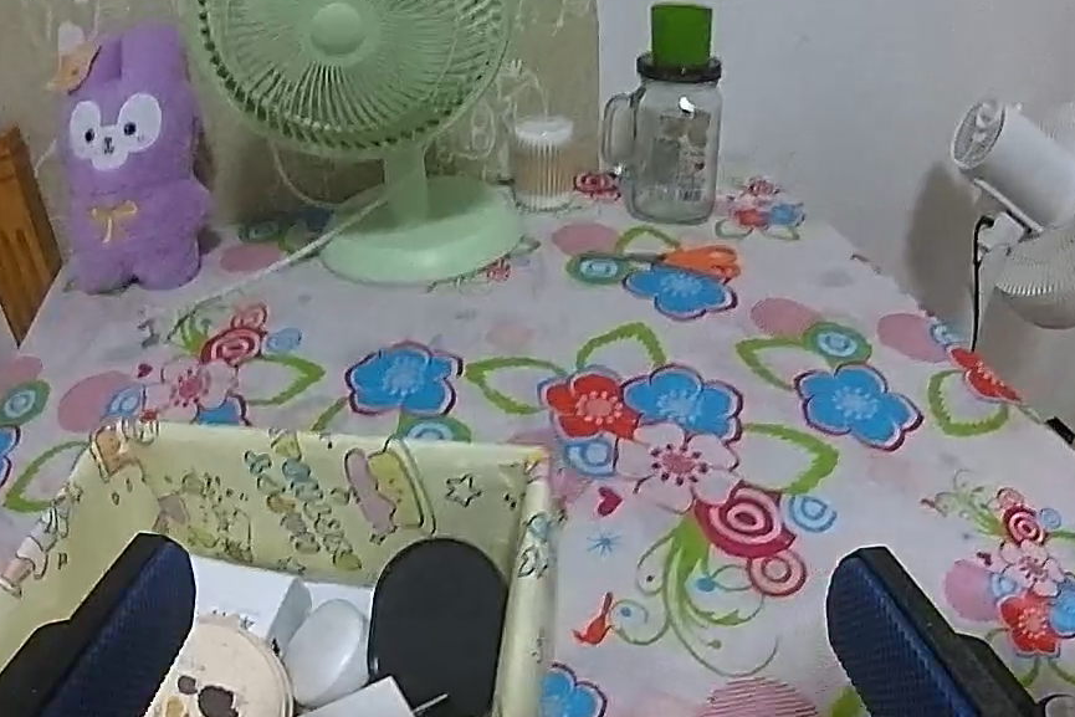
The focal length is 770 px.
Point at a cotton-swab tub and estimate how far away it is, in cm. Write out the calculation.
Location: (542, 164)
Edges: (541, 115), (545, 209)
Span in the image = √((545 − 541)² + (209 − 115)²) = 94 px
True span ≈ 8.5 cm
Depth = focal length × true span / span in the image = 770 × 8.5 / 94 = 69.6 cm
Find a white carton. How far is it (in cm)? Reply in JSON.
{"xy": [237, 593], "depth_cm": 30.5}
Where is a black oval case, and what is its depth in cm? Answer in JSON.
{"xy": [439, 630], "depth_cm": 26.4}
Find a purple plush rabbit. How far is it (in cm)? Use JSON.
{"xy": [132, 177], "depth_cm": 56.5}
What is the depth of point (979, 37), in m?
0.767
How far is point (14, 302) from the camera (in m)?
0.645
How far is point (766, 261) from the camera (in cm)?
59.2
